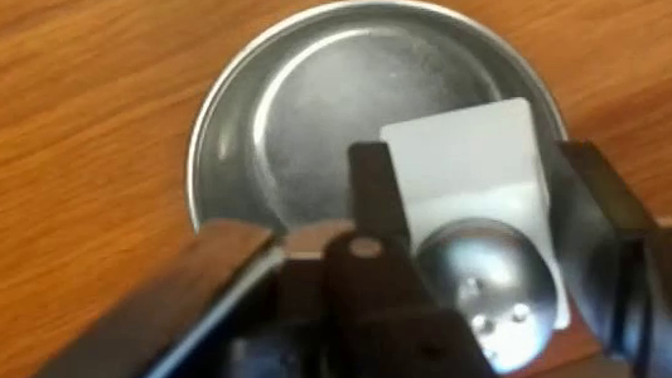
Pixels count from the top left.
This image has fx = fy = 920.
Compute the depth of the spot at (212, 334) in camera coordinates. 0.109 metres
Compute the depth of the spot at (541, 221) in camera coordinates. 0.165 metres
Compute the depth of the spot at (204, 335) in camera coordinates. 0.108 metres
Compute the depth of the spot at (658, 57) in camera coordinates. 0.316 metres
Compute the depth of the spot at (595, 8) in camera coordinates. 0.312 metres
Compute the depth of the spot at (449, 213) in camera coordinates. 0.165 metres
